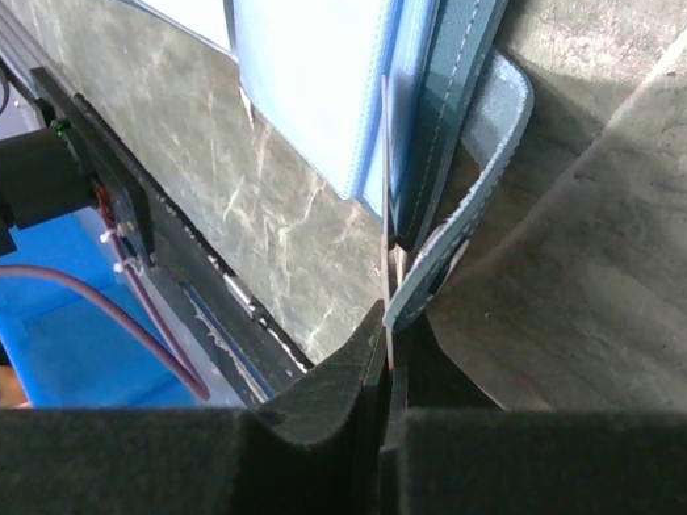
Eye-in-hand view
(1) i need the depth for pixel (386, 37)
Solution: Somewhere near 11.1 cm.
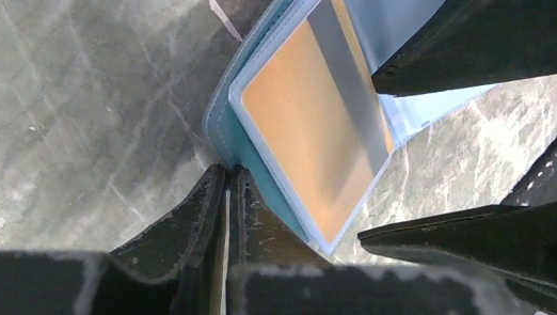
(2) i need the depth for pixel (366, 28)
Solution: Somewhere near 17.3 cm.
